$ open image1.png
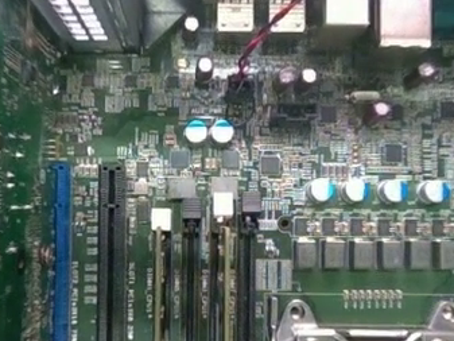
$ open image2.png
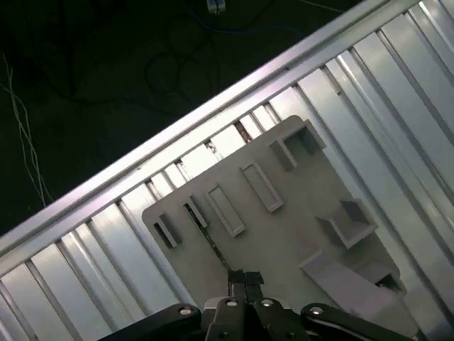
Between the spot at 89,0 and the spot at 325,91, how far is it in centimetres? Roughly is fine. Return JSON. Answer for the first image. {"estimate_cm": 9}
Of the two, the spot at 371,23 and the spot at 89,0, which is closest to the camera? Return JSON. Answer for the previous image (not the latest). {"estimate": "spot at 89,0"}
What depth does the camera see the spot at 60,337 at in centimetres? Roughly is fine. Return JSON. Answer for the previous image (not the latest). {"estimate_cm": 19}
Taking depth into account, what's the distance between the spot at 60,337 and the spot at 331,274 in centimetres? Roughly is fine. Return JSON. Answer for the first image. {"estimate_cm": 10}
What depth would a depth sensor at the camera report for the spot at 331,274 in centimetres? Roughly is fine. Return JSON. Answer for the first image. {"estimate_cm": 20}
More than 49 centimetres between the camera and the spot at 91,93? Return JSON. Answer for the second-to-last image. {"estimate": false}
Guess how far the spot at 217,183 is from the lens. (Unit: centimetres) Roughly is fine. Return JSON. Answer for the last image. {"estimate_cm": 30}
